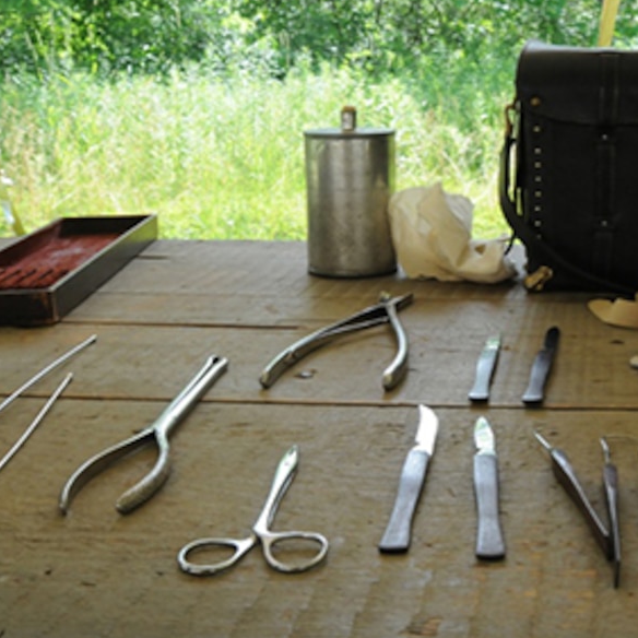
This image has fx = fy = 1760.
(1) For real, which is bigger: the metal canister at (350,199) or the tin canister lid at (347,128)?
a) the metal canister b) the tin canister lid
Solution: a
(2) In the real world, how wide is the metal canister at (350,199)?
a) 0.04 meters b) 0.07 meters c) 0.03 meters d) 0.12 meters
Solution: b
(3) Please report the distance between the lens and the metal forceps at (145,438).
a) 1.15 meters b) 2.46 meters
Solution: a
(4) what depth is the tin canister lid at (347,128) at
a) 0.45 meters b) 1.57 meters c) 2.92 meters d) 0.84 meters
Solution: b
